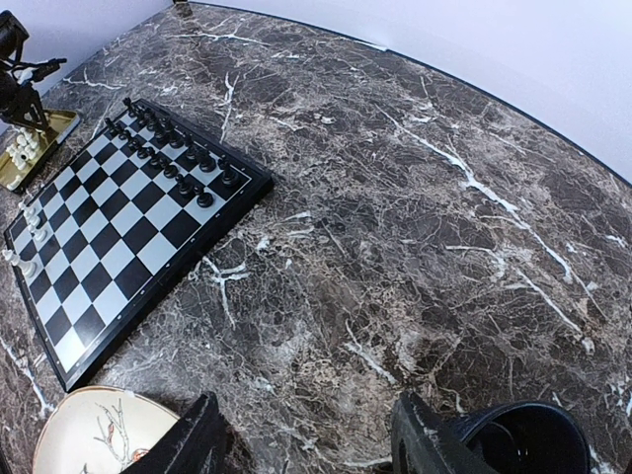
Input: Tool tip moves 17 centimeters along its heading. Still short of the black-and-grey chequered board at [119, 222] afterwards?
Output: yep
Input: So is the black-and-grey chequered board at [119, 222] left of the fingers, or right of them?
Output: left
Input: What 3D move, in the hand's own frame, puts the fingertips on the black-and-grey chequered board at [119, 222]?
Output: 19.4 centimeters to the left, 3.3 centimeters down and 22.5 centimeters forward
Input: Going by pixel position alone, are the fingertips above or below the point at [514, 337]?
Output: below
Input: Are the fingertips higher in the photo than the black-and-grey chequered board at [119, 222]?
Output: nope
